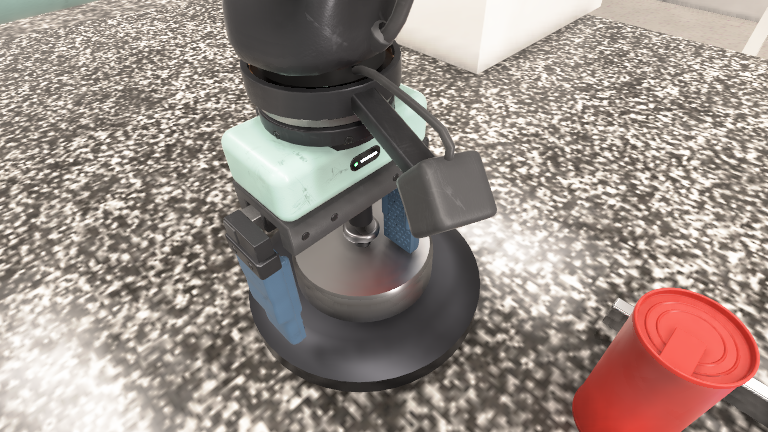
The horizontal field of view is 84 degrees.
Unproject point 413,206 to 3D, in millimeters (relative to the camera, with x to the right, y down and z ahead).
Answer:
(10, -3, 146)

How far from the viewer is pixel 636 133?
1.718ft

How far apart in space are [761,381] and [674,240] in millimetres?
134

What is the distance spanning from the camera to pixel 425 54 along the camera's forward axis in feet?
2.283

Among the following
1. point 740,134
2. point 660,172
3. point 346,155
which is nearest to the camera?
point 346,155

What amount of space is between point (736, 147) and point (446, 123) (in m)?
0.337

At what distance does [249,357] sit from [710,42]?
12.152 ft

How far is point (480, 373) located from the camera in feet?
1.013

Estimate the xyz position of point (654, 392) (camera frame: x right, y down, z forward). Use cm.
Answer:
(13.3, 8.7, 21.1)

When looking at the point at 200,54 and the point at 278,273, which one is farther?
the point at 200,54

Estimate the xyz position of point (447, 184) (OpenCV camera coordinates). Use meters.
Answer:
(0.020, -0.010, 0.136)

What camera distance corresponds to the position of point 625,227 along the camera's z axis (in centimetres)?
41.0

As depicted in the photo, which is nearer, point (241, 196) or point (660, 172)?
point (241, 196)

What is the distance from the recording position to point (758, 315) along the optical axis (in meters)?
0.339

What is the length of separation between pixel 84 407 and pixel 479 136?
1.508 feet

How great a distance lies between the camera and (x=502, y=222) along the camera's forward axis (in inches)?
16.47

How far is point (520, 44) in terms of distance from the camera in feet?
2.262

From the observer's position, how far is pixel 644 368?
0.688 feet

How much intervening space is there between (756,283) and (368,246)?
1.080 ft

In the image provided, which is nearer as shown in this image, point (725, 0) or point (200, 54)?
point (200, 54)

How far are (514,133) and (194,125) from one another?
40.9 cm

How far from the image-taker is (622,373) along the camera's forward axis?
0.741 ft

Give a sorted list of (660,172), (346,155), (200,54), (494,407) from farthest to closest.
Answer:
(200,54)
(660,172)
(494,407)
(346,155)
